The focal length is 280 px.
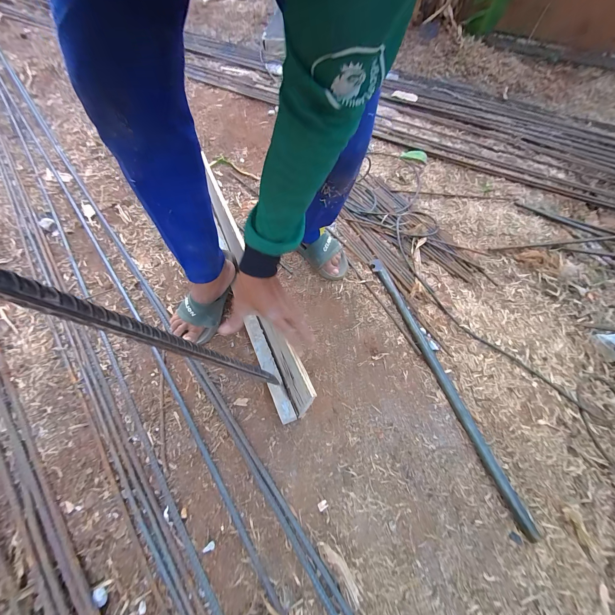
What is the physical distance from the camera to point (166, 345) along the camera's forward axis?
309 mm

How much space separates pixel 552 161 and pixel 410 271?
3.134ft

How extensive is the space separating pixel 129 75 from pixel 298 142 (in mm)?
238

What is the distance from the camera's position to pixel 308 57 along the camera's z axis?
0.817ft

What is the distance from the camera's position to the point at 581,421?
0.70 m

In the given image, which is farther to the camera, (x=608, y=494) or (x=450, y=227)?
(x=450, y=227)

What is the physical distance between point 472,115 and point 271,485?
1749 mm

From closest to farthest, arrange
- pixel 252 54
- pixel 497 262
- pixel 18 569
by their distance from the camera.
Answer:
pixel 18 569 → pixel 497 262 → pixel 252 54

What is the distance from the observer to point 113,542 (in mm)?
543

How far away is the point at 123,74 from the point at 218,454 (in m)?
0.67

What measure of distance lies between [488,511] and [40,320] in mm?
1172

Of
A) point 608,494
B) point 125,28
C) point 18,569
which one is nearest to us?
point 125,28

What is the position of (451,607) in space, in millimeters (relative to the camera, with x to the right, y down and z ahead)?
(272, 566, 530)

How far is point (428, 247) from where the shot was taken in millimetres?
949

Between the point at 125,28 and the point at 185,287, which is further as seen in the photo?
the point at 185,287

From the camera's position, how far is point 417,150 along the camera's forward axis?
119.1cm

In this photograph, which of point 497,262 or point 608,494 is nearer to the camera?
point 608,494

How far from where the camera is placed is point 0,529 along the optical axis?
0.53 meters

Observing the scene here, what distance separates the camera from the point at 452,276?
902mm

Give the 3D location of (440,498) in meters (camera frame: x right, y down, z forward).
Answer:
(0.287, 0.413, 0.607)

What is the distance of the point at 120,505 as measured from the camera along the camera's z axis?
56.5cm

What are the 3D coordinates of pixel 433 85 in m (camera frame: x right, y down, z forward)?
(0.674, -1.189, 1.505)

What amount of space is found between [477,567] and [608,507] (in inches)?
13.47
